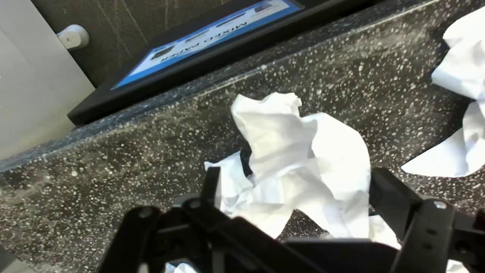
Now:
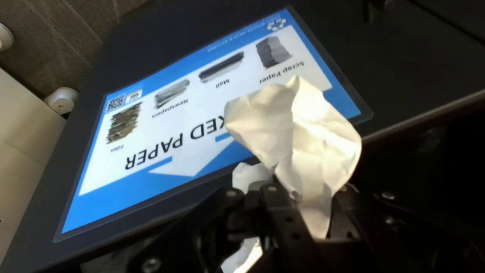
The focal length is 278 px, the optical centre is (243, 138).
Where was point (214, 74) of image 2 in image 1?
[225, 23]
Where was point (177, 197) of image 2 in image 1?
[190, 56]
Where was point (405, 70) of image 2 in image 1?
out of view
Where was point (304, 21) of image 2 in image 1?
out of view
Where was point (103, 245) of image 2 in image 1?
[141, 84]
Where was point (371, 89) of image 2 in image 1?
[309, 1]
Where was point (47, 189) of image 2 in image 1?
[107, 82]
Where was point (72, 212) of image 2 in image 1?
[124, 81]
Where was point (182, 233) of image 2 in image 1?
on the gripper
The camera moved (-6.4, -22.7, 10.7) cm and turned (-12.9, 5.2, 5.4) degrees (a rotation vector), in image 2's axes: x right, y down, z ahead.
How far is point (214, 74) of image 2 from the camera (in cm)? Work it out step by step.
Same point in image 1: (225, 23)
Lens distortion: small
Without the rotation = (225, 23) rotated by (12.9, -5.2, -5.4) degrees = (180, -58)
Disparity in y = -58 − 74 = -132 px
Pixels from centre = -58 − 138 = -196 px
Depth = (focal length × move down − pixels from centre × move ahead) / disparity = (278 × (-22.7) − (-196) × 10.7) / (-132) = (-6310.6 − (-2097.2)) / (-132) = -4213.4 / (-132) = 31.9 cm
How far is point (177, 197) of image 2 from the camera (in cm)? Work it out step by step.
Same point in image 1: (190, 56)
Lens distortion: small
Without the rotation = (190, 56) rotated by (12.9, -5.2, -5.4) degrees = (145, -14)
Disparity in y = -14 − 197 = -211 px
Pixels from centre = -14 − 138 = -152 px
Depth = (focal length × move down − pixels from centre × move ahead) / disparity = (278 × (-22.7) − (-152) × 10.7) / (-211) = (-6310.6 − (-1626.4)) / (-211) = -4684.2 / (-211) = 22.2 cm
